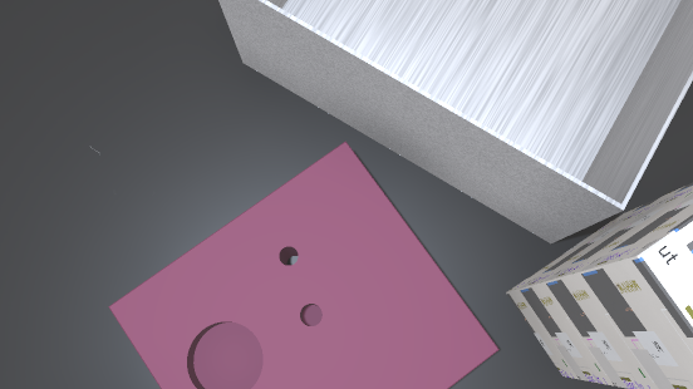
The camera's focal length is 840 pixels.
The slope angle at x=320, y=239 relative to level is 0°.
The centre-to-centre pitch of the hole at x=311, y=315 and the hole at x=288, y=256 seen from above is 1.2 in.
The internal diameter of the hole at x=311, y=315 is 0.4 in.
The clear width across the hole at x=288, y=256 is 0.4 in.
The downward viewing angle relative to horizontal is 81°.
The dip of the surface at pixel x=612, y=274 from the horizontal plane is 90°.
